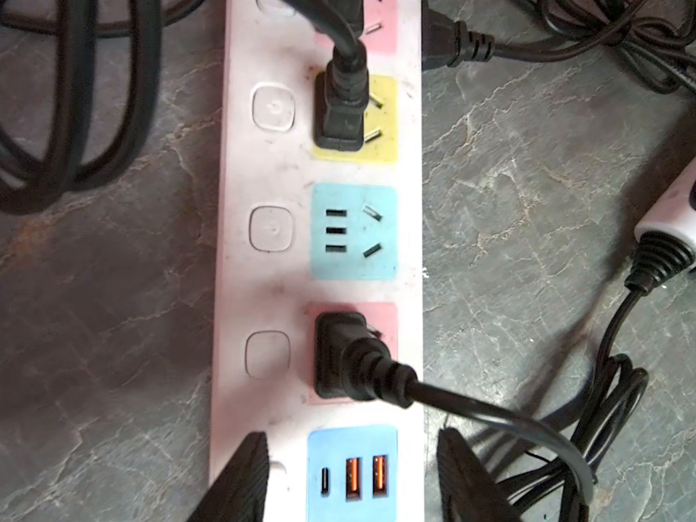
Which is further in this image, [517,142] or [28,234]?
[517,142]

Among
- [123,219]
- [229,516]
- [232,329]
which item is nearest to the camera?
[229,516]

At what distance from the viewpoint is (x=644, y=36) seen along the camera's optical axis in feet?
0.656

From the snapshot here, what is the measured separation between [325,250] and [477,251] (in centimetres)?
8.7

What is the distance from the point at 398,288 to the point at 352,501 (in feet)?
0.242

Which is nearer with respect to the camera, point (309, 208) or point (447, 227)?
point (309, 208)

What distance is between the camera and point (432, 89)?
0.182 meters

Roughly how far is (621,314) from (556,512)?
0.323 feet

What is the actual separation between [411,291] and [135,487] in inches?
5.11

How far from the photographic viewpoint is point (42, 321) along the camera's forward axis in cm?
14.6

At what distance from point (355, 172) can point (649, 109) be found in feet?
0.639

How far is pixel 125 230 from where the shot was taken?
15.2 centimetres

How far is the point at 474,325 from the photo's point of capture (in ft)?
0.605

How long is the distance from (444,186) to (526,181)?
0.157 ft

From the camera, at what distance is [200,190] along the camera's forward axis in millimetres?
158

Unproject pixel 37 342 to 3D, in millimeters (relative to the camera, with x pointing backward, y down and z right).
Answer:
(-145, 29, -118)

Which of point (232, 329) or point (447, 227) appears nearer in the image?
point (232, 329)

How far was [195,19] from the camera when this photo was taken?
0.158 m

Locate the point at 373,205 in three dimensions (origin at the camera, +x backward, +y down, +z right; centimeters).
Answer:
(-14.3, -2.0, 1.0)

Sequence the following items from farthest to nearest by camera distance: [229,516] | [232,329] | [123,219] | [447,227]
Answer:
[447,227] > [123,219] > [232,329] > [229,516]

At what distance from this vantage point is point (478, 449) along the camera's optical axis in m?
0.184

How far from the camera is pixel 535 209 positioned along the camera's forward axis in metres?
0.193

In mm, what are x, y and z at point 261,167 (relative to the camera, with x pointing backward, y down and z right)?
(-134, -32, -31)
